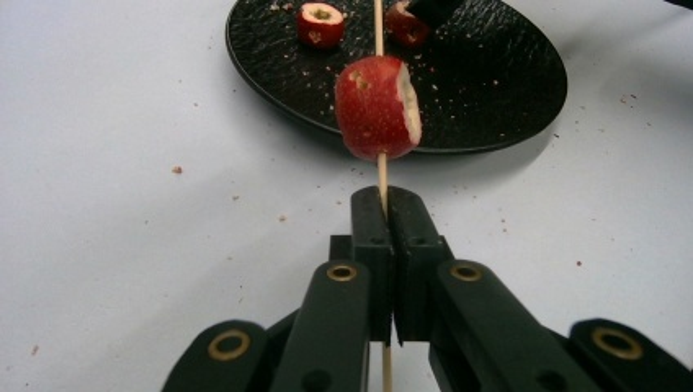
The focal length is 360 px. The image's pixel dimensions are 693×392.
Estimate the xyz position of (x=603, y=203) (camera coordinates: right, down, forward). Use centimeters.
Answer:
(13.4, 0.4, 18.3)

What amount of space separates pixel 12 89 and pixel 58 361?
0.155 metres

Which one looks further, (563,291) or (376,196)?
(563,291)

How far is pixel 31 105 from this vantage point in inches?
7.11

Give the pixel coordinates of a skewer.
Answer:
[380, 169]

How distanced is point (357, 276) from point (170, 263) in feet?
0.326

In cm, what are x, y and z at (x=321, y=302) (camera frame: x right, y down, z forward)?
(-0.5, 1.9, 6.3)

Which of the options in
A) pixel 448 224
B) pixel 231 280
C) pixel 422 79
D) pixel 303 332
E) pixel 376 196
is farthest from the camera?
pixel 422 79

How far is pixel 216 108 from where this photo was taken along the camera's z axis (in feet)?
0.635

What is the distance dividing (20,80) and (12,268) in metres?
0.119

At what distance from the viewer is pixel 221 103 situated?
196 mm

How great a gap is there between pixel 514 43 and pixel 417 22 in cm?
7.2

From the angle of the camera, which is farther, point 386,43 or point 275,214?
point 386,43

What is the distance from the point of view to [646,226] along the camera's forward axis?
17.7cm

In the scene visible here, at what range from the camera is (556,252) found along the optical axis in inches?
6.35

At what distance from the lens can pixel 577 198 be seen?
18.3 centimetres

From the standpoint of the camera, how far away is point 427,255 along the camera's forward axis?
0.076 metres

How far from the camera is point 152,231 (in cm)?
14.6
